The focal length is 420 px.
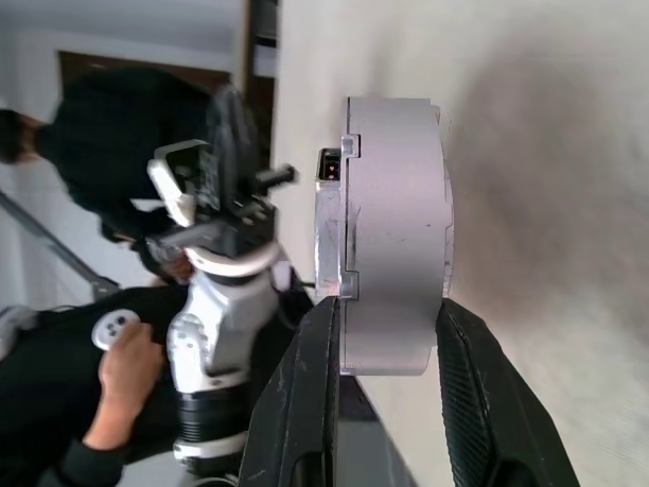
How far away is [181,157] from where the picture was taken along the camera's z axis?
0.874ft

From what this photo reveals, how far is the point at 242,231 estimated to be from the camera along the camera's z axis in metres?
0.25

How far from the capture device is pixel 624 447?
0.12 metres

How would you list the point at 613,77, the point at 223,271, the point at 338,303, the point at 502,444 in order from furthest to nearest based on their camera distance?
the point at 223,271 → the point at 613,77 → the point at 338,303 → the point at 502,444

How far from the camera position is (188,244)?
253 mm

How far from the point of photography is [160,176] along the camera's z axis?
0.856ft

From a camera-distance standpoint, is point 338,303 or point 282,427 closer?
point 282,427

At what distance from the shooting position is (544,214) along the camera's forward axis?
14.3cm

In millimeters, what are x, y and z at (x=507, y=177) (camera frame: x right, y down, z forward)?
(70, -25, 160)

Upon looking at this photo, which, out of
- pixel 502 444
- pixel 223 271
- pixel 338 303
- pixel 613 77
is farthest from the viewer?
pixel 223 271

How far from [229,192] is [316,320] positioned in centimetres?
16.3

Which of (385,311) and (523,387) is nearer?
(523,387)

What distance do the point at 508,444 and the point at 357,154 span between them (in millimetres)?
65

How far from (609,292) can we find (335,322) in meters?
0.09

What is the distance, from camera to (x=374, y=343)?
10.2 cm

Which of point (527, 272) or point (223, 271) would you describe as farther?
point (223, 271)

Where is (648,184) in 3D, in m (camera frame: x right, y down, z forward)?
(0.086, -0.016, 0.110)

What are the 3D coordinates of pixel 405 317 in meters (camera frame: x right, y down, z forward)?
(0.019, 0.017, 0.097)

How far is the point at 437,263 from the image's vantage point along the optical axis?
91mm

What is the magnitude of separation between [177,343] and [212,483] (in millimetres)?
113

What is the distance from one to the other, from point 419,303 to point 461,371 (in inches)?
0.82

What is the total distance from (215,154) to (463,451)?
186mm

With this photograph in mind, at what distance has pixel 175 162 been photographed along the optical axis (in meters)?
0.26
